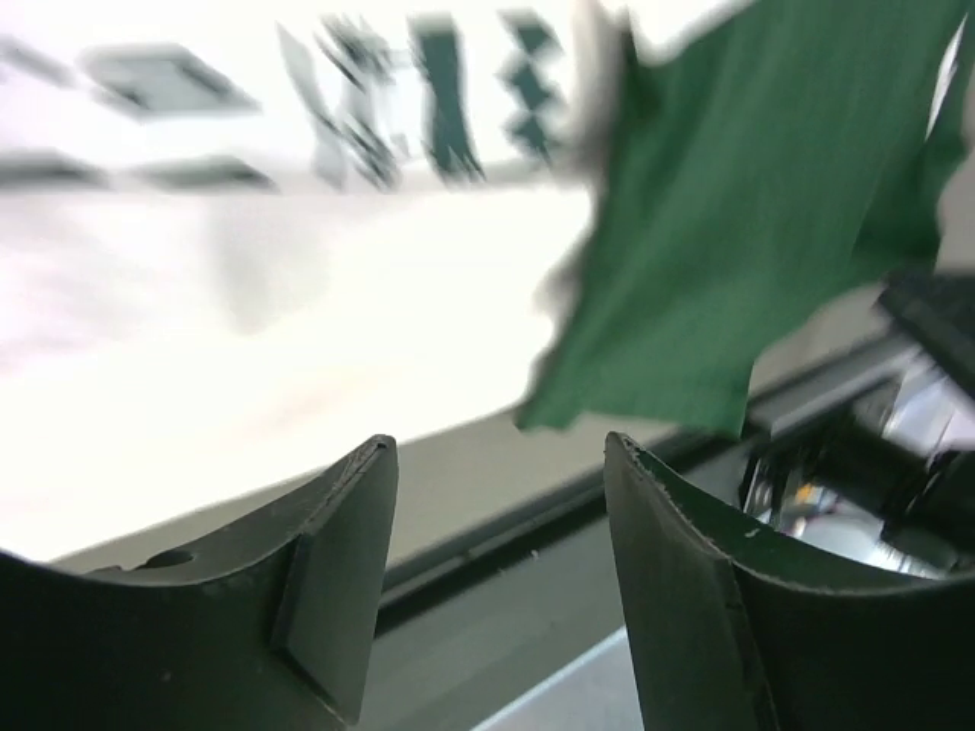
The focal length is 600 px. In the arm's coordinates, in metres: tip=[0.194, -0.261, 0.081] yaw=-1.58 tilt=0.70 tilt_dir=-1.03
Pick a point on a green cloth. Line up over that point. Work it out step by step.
Green cloth: at (777, 175)
Spot straight below the gripper: (383, 343)
Offset right in the picture ≈ 0.186 m
Offset up in the picture ≈ 0.032 m
Picture right, in the arm's axes = (cos(yaw), sin(yaw)) = (cos(-1.58), sin(-1.58)) = (-0.009, -1.000)
Picture up, in the arm's axes = (-sin(yaw), cos(yaw)) = (1.000, -0.009)
Move = offset right × picture right + offset up × picture up = 0.186 × (-0.009, -1.000) + 0.032 × (1.000, -0.009) = (0.030, -0.186) m
Target = tip + move = (0.194, -0.261) + (0.030, -0.186) = (0.224, -0.447) m
Length of the move = √(0.030² + (-0.186)²) = 0.188 m
Lined up before the move (within 0.02 m)? 0.188 ≥ 0.02, so no
